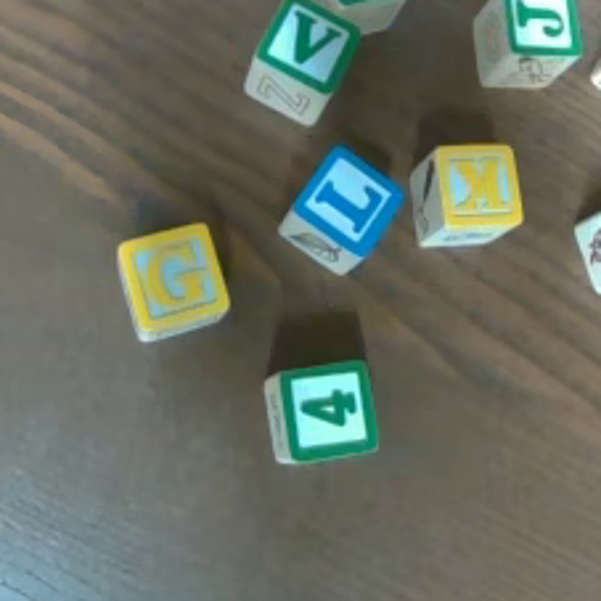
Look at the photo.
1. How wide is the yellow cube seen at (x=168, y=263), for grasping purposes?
3.0 centimeters
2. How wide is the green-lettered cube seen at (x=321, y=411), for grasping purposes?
3.5 centimeters
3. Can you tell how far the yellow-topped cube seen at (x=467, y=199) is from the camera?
30.4 centimeters
